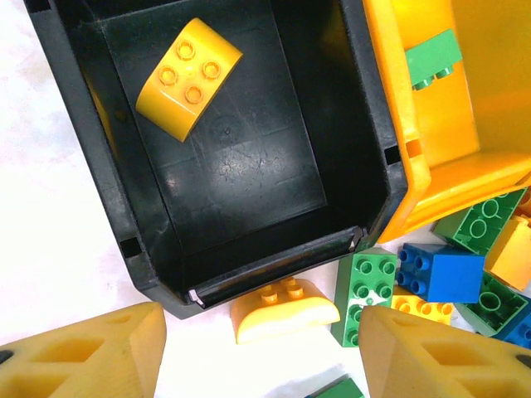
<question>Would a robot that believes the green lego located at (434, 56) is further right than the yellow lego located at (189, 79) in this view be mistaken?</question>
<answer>no</answer>
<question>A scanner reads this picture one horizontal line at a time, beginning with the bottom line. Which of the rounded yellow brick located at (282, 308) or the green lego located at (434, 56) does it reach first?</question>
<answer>the rounded yellow brick</answer>
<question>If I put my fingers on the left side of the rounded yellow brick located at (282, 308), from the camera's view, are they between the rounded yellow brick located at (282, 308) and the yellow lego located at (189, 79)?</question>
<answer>yes</answer>
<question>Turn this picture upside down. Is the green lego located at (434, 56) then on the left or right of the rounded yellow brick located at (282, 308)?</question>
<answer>left</answer>
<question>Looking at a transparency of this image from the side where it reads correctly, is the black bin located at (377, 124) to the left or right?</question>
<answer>right</answer>
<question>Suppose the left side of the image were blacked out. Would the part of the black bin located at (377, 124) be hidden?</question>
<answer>no</answer>
